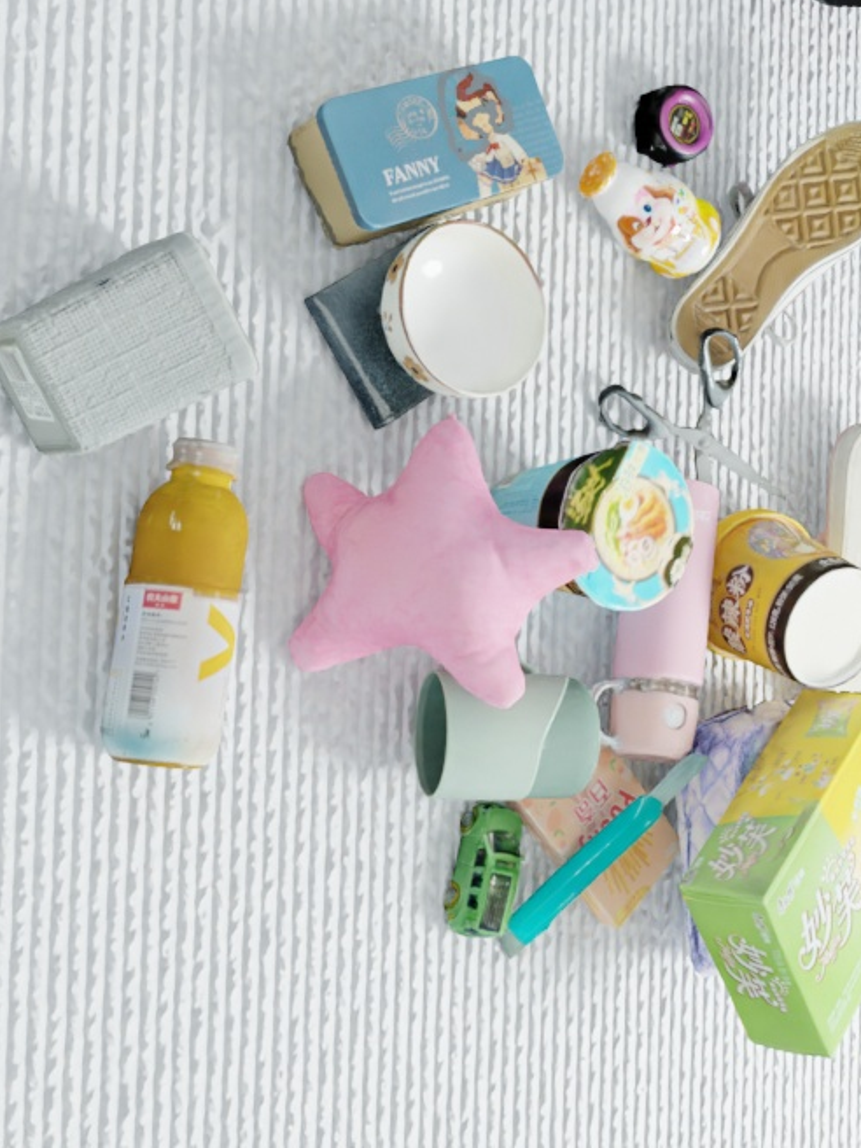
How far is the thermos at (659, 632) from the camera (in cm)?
114.2
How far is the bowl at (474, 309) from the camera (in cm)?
103.1
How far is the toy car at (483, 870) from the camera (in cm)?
108.5
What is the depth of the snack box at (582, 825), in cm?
114.2
